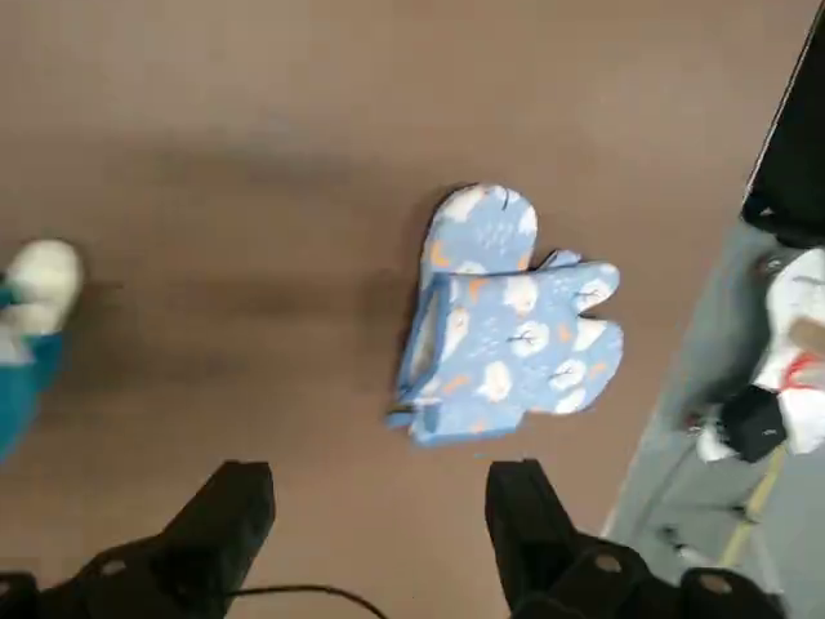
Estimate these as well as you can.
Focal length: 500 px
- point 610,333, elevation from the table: 2 cm
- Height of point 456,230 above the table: 2 cm
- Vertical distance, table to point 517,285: 2 cm
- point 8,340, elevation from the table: 12 cm
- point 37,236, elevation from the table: 0 cm
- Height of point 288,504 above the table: 0 cm
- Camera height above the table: 40 cm
